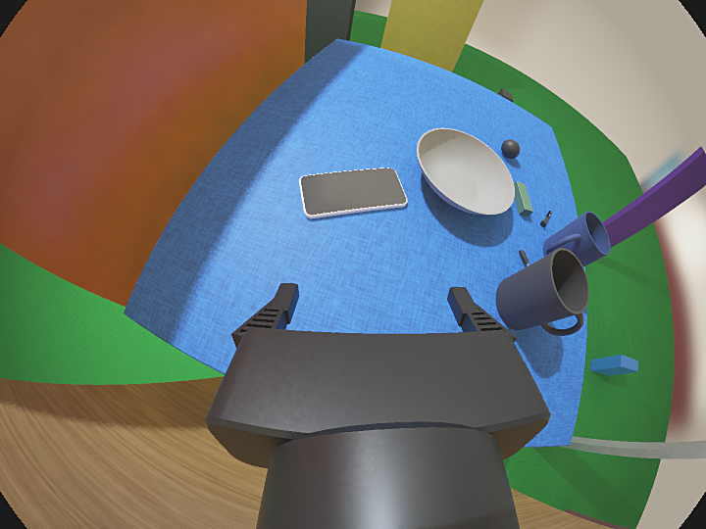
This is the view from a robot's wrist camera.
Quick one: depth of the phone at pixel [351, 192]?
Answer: 35.7 cm
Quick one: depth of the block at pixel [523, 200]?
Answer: 39.4 cm
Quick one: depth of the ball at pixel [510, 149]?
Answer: 43.1 cm
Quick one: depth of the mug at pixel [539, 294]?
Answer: 25.0 cm
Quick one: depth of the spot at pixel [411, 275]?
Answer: 33.3 cm
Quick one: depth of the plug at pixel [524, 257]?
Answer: 36.2 cm
